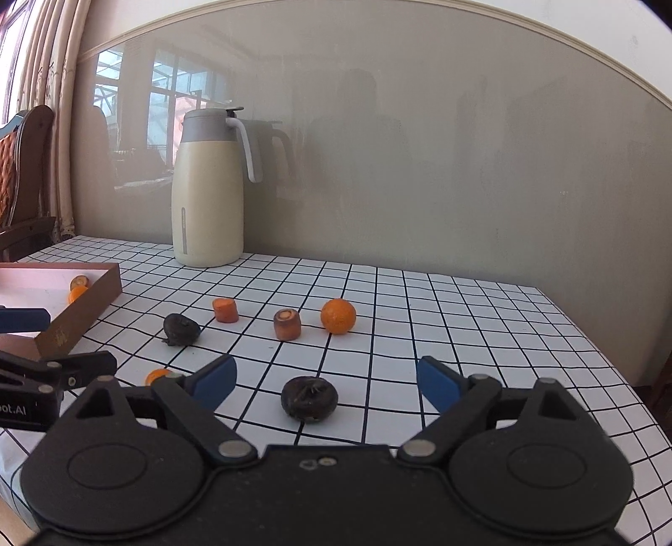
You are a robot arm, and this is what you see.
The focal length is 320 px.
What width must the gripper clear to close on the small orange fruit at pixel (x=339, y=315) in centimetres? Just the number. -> 3.8
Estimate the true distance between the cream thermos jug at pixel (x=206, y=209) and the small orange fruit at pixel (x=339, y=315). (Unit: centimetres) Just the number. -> 29.5
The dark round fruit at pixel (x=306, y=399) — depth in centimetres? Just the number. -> 21.9
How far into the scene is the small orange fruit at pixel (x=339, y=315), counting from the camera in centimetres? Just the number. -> 33.4
